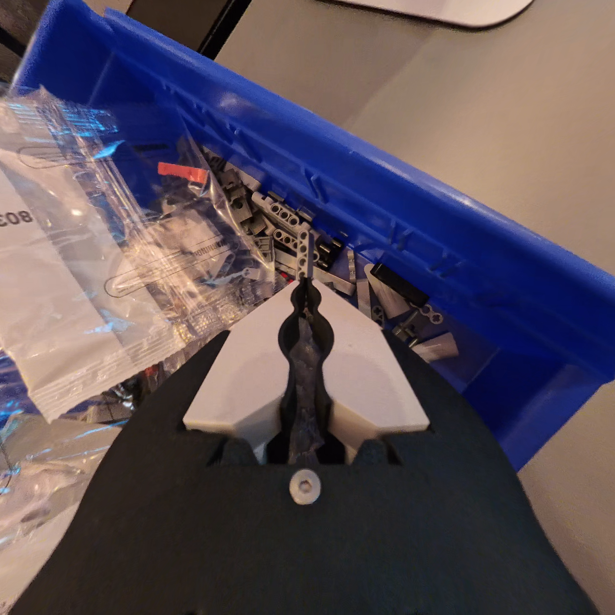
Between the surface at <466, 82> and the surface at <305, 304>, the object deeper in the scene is the surface at <466, 82>.
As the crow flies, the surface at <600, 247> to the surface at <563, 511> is 154 mm.
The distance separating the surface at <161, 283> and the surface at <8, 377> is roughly 66 mm.
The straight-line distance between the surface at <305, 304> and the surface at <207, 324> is 58 mm.
